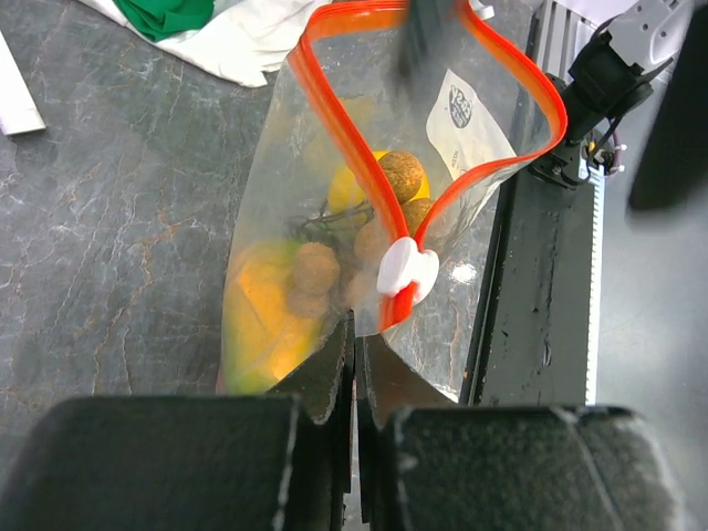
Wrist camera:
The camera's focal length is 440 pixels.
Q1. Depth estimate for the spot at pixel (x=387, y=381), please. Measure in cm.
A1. ~8.8 centimeters.

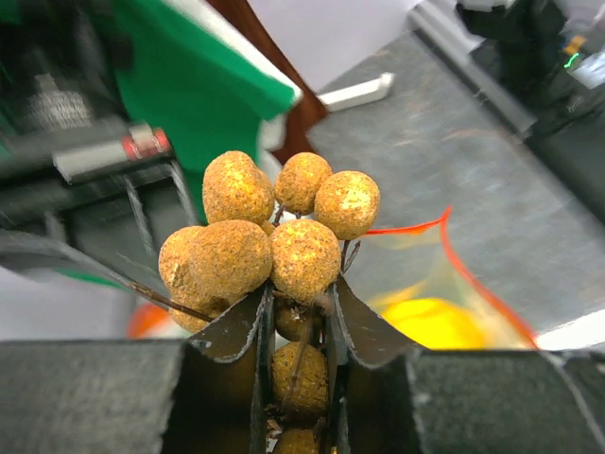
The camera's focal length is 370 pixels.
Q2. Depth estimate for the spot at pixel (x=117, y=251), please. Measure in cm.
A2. ~17.6 centimeters.

